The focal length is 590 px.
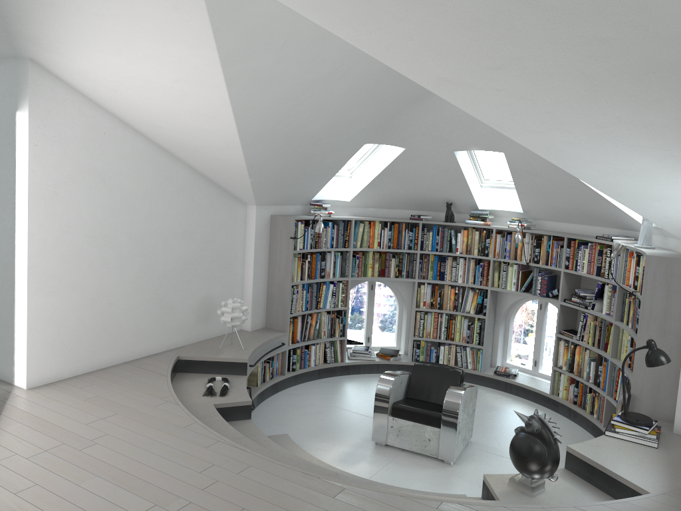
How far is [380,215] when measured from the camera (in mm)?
7929

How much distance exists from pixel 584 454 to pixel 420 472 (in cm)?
154

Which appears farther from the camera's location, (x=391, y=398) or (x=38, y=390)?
(x=391, y=398)

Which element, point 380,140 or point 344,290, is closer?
point 380,140

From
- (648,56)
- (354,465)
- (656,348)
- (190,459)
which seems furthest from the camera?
(354,465)

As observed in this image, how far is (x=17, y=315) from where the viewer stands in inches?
187

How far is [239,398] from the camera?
529 centimetres

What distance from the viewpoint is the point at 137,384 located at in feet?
16.4

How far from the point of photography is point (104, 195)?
204 inches

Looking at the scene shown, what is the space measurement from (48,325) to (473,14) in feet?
13.4

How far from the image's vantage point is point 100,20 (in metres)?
3.65

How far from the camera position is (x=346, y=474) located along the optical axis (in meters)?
4.75

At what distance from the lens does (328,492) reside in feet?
11.4

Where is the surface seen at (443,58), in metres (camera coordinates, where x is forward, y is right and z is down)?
(3.07, 0.53, -0.93)

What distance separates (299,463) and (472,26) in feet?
11.1

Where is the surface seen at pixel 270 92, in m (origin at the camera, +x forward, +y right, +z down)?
(4.40, -0.52, -1.08)

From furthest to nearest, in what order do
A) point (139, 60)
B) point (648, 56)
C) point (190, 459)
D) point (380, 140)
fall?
point (380, 140), point (139, 60), point (190, 459), point (648, 56)

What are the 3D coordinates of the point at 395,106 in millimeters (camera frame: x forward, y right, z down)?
(5746, 535, -1276)

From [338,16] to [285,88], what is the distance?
1.53 metres

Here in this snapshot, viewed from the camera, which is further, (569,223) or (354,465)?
(569,223)

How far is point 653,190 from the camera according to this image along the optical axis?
150 inches

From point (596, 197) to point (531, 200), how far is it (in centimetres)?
104

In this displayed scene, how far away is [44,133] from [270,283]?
10.3 ft
